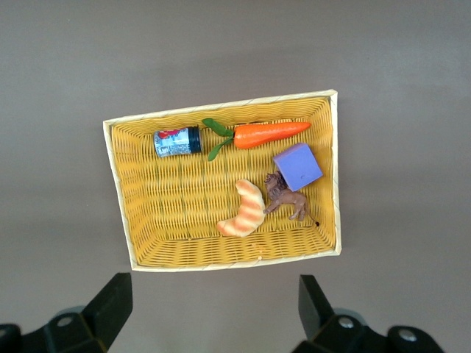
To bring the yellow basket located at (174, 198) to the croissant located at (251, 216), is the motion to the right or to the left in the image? right
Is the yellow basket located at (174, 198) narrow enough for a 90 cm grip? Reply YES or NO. YES
